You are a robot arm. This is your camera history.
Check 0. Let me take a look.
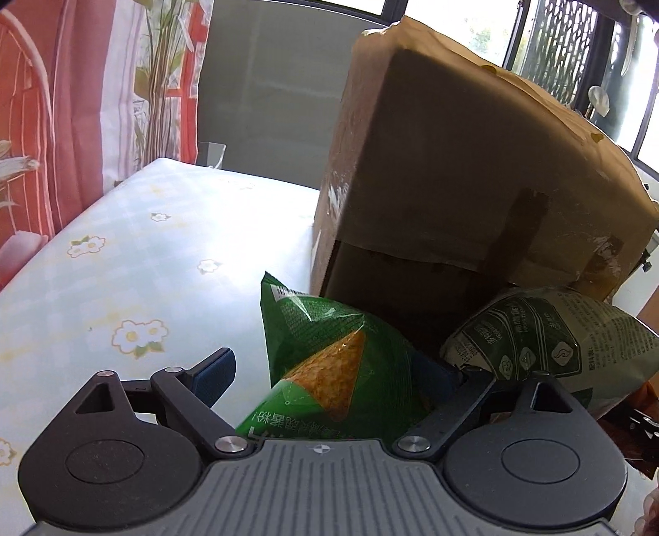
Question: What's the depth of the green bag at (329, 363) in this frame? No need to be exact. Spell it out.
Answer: One hundred fourteen millimetres

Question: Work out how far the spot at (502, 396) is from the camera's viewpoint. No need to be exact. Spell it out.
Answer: Eighty-three millimetres

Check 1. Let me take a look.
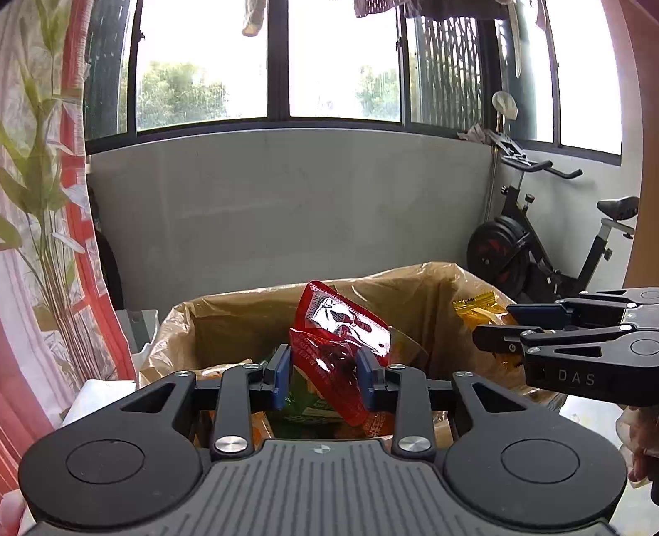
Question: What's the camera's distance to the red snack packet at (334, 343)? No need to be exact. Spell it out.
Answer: One hundred fifty-four millimetres

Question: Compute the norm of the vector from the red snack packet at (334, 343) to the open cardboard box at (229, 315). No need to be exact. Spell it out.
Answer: One hundred sixty-three millimetres

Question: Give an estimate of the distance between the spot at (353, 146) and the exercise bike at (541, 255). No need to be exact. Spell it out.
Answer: One thousand sixty-eight millimetres

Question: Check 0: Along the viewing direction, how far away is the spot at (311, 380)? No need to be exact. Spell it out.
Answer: One hundred nine millimetres

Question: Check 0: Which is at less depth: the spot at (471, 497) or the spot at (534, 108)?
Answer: The spot at (471, 497)

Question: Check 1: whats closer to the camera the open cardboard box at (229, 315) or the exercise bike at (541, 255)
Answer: The open cardboard box

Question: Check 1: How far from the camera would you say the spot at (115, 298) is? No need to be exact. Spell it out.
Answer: One thousand seventy-two millimetres

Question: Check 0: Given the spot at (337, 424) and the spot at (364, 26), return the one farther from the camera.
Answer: The spot at (364, 26)

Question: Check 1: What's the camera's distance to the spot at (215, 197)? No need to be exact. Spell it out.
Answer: One thousand two hundred eighty-eight millimetres

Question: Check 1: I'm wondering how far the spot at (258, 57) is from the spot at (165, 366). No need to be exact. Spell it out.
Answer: One thousand five hundred sixty-one millimetres

